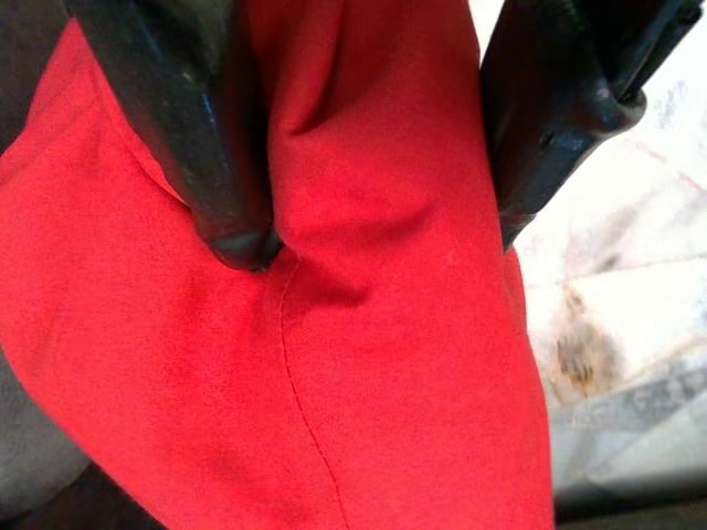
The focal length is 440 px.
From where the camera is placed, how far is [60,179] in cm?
9.4

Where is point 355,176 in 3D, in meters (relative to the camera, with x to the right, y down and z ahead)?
(0.000, -0.013, 0.064)

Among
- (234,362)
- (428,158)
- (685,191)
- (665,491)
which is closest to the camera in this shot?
(428,158)

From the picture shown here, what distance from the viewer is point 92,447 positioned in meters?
0.102

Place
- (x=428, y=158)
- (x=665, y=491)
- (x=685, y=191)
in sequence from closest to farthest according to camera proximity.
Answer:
(x=428, y=158)
(x=685, y=191)
(x=665, y=491)

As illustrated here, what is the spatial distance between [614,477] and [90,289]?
1060mm

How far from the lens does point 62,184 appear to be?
0.094 metres

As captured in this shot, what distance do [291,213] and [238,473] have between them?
5.8 centimetres

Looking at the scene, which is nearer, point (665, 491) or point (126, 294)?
point (126, 294)

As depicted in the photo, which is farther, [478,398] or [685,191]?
[685,191]

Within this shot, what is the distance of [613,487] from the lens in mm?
891

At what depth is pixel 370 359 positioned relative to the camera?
7.4cm

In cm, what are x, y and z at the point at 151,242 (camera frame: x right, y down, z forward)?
(-4.3, -0.5, 9.1)

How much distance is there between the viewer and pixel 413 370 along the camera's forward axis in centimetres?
7.5

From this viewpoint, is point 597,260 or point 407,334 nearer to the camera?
point 407,334

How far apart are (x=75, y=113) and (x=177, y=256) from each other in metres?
0.039

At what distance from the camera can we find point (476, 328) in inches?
2.90

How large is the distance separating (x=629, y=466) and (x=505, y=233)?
1011 millimetres

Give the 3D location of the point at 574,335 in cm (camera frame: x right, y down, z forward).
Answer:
(35.4, 11.4, 70.5)

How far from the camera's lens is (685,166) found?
0.581 metres

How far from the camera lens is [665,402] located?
0.792 metres

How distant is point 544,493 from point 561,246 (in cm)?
58.0
